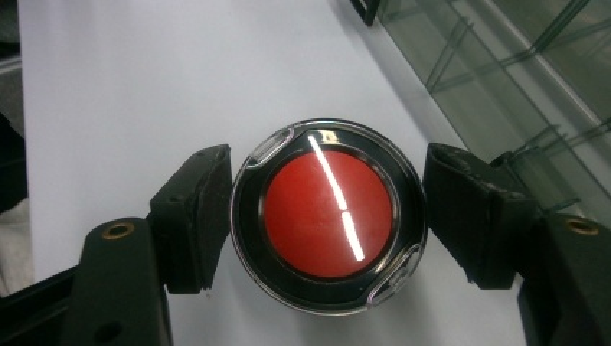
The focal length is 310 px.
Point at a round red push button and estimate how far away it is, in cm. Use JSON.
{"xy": [327, 208], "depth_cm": 8.8}
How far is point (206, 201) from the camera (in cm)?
7.6
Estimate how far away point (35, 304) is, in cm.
6.1
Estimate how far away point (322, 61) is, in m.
0.16
